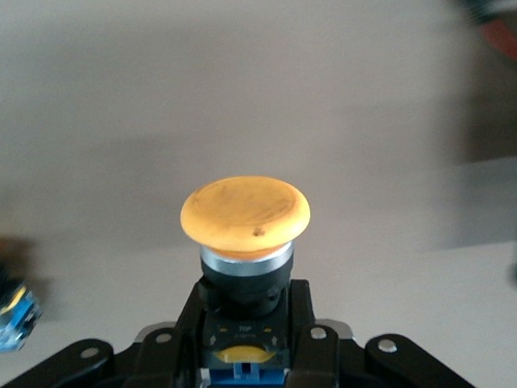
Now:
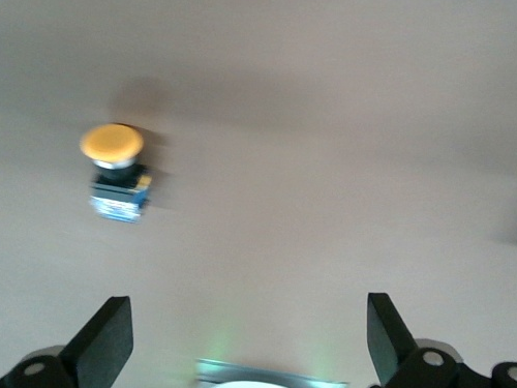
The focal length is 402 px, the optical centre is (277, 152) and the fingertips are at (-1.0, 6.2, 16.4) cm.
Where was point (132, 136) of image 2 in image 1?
out of view
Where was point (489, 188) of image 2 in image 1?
[397, 193]
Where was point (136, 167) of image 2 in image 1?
out of view
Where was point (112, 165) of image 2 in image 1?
out of view
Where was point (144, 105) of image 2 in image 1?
out of view
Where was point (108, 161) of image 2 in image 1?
out of view
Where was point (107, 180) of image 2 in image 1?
out of view
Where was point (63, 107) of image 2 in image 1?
out of view
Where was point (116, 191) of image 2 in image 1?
out of view
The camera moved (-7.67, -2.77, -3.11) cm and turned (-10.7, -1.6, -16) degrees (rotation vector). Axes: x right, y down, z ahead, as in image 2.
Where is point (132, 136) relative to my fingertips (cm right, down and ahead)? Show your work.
In image 1: out of view, so can't triangulate
Depth by eye ~ 29.7 cm
Right of the camera = (x - centre x) * depth / focal length = (132 - 277) * 29.7 / 402 = -10.7 cm
Down from the camera = (y - centre y) * depth / focal length = (136 - 152) * 29.7 / 402 = -1.2 cm
From the fingertips = (right, down, depth) - fingertips = (-10.7, -1.2, 29.7) - (-1.0, 6.2, 16.4) = (-9.7, -7.4, 13.3) cm
Between the fingers? no
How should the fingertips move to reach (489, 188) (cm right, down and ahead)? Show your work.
In image 1: (397, 193)
Lens distortion: small
Corrected for the turn = (397, 193) rotated by (10.7, 1.6, 16) degrees = (402, 152)
Parallax in x = 402 - 489 = -87 px
Pixels from centre = 402 - 277 = 125 px
Depth = (focal length * move right - pixels from centre * move ahead) / parallax = (402 * (-7.67) - 125 * (-3.11)) / (-87) = (-3083.34 - (-388.75)) / (-87) = -2694.59 / (-87) = 31.0 cm
Right of the camera ~ 16.6 cm
Down from the camera ~ 2.8 cm
From the fingertips = (right, down, depth) - fingertips = (16.6, 2.8, 31.0) - (-1.0, 6.2, 16.4) = (17.6, -3.4, 14.6) cm
Between the fingers? no
